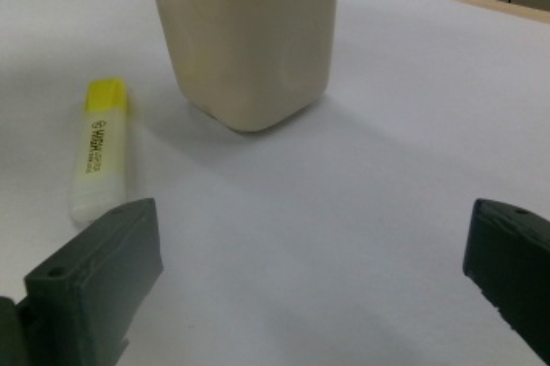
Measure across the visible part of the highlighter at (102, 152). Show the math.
Real size ≈ 2.5 cm
Opposite edges: (76, 152), (125, 153)
Apparent size = √((125 − 76)² + (153 − 152)²) = 49 px
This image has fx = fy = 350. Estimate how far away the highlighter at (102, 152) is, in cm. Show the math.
Distance = focal length × real size / apparent size = 350 × 2.5 / 49 = 17.9 cm
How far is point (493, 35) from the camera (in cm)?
29.6
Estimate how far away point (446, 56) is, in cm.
27.2
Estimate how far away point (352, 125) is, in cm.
21.1
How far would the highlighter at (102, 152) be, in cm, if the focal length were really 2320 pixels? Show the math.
Distance = focal length × real size / apparent size = 2320 × 2.5 / 49 = 118.4 cm
